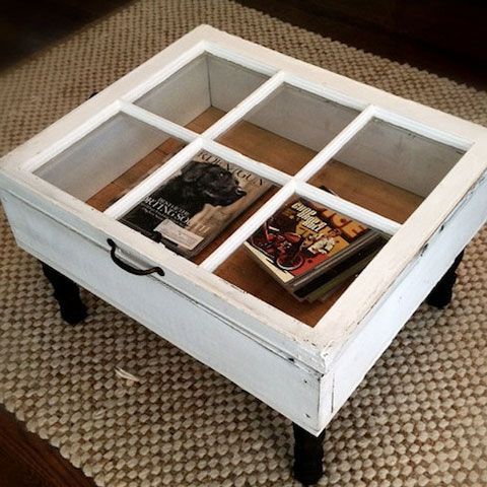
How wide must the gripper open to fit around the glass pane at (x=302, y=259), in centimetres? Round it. 26 centimetres
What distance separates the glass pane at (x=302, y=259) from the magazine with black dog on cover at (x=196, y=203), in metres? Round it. 0.29 metres
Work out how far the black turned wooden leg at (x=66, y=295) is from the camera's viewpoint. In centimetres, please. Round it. 292 centimetres
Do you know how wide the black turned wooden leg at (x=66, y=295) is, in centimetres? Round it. 6 centimetres
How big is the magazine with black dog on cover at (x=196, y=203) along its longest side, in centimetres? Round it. 30 centimetres
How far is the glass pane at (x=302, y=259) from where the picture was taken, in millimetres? 2514 millimetres
